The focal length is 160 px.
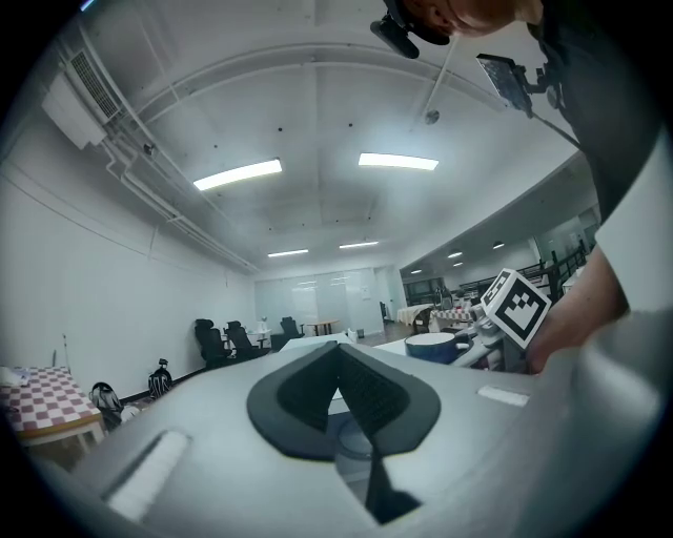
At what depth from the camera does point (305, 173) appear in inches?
115.37

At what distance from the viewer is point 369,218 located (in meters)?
5.083

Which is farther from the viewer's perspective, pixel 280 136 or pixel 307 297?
pixel 307 297

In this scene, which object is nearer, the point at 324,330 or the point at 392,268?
the point at 324,330

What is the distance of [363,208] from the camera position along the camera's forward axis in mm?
4488

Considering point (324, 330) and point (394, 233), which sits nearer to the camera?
point (324, 330)

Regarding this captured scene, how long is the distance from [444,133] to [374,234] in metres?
3.963

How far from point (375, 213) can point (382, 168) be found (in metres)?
1.915

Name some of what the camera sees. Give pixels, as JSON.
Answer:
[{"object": "cup", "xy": [431, 346]}]

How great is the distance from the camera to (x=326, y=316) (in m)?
5.362

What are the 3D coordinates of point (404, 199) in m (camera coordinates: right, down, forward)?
(1.969, -1.947, 4.172)

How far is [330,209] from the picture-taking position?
432.1cm

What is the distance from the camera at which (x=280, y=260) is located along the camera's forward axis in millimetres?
5848

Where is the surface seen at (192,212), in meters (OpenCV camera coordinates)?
(-3.307, -1.245, 2.832)

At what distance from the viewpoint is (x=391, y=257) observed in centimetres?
611.9

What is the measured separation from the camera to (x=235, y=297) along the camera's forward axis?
14.086 feet

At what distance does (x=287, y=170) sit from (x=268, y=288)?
4151mm

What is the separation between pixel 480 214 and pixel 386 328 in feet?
15.709
